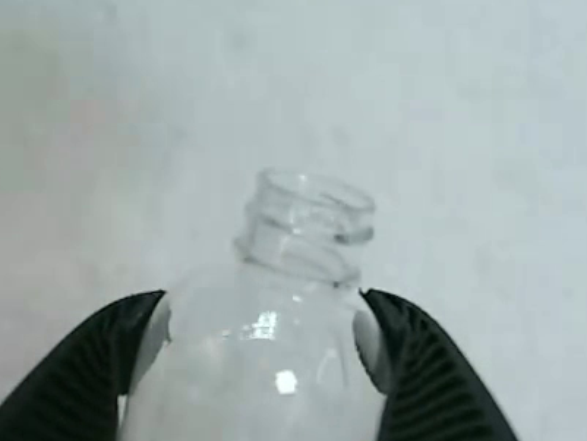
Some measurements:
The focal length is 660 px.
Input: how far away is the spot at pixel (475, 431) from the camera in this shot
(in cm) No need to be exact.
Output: Estimated at 9 cm.
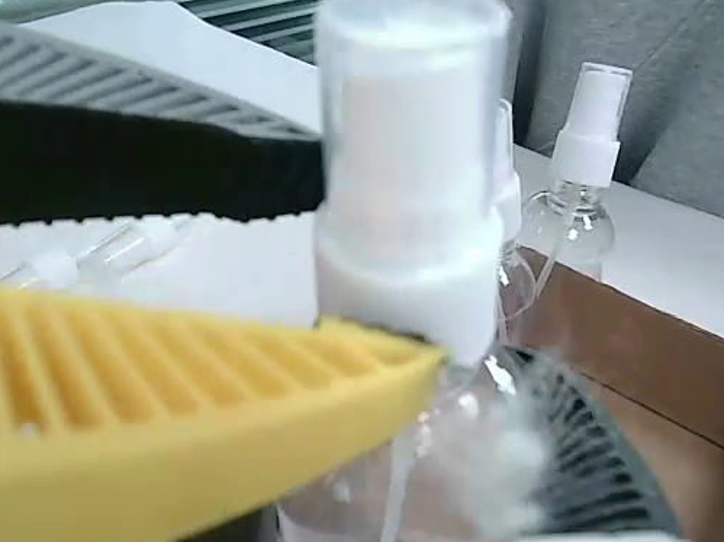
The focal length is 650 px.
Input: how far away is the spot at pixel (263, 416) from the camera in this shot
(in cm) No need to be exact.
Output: Estimated at 8 cm.
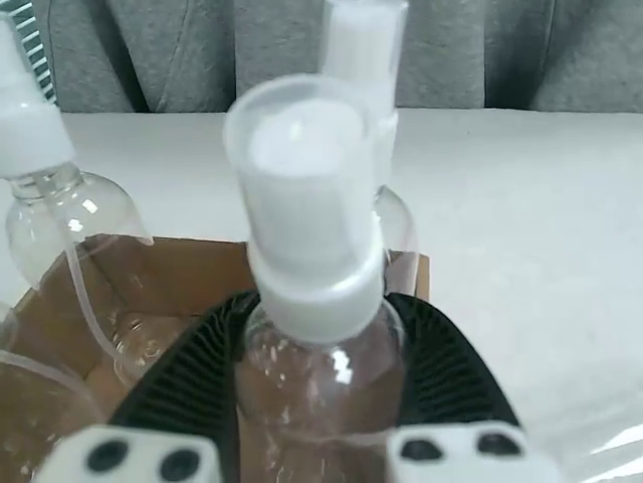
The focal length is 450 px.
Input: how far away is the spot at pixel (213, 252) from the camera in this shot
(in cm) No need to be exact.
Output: Estimated at 25 cm.
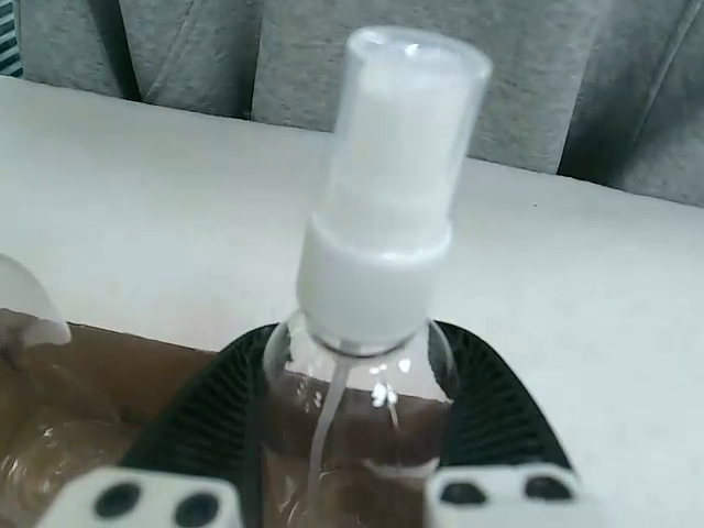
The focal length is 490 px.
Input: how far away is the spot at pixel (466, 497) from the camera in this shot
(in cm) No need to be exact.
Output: Estimated at 7 cm.
